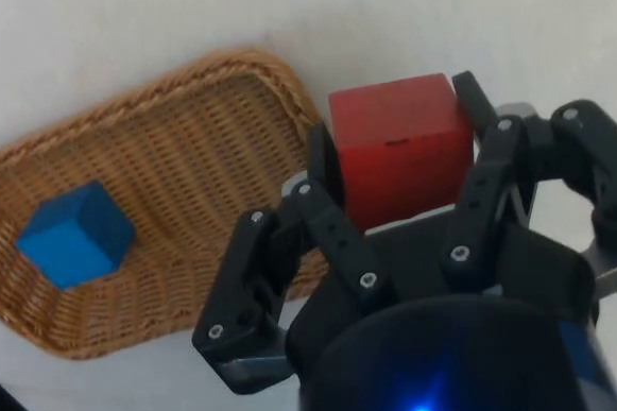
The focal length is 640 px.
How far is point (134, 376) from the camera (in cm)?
62.6
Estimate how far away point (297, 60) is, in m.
0.424
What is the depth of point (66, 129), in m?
0.386
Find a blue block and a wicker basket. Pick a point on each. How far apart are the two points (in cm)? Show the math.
Blue block: pixel (76, 238), depth ~ 43.1 cm
Wicker basket: pixel (202, 146), depth ~ 44.9 cm
Difference across the image ~ 10.2 cm
Depth difference = 44.9 - 43.1 = 1.8 cm
Total distance = sqrt(difference across the image**2 + depth difference**2) = sqrt(10.2**2 + 1.8**2) = 10.4 cm
